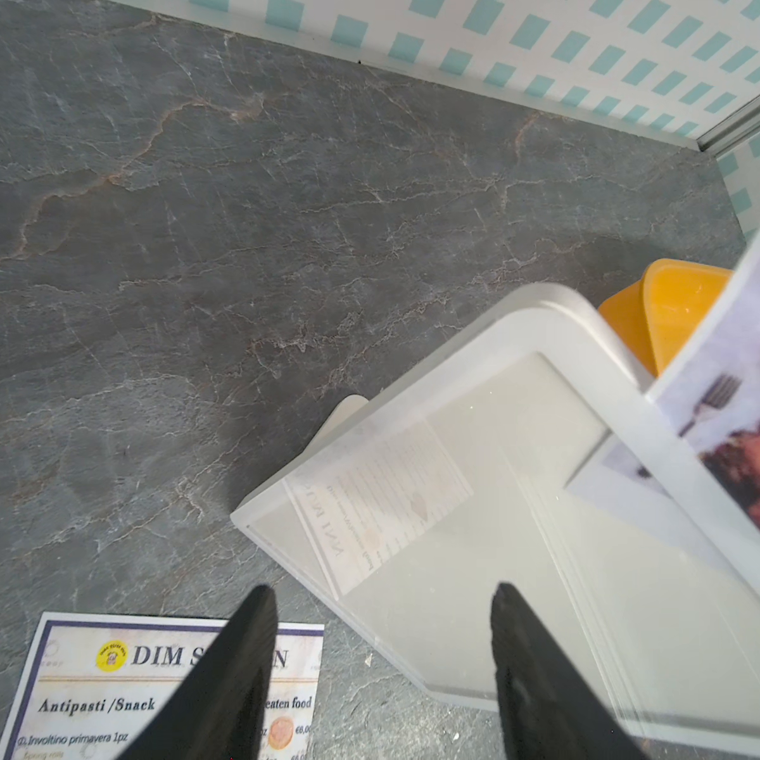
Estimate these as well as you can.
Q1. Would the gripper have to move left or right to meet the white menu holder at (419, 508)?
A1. Going by the photo, right.

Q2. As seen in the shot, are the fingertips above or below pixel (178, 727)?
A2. In the shot, the fingertips are above pixel (178, 727).

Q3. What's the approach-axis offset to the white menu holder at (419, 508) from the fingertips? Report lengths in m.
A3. Close to 0.050 m.

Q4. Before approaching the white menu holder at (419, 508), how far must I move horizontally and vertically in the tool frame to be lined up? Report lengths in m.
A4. Move the gripper 0.014 m to the right and 0.020 m down.

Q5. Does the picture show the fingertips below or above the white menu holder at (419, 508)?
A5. The fingertips appear below the white menu holder at (419, 508) in the picture.

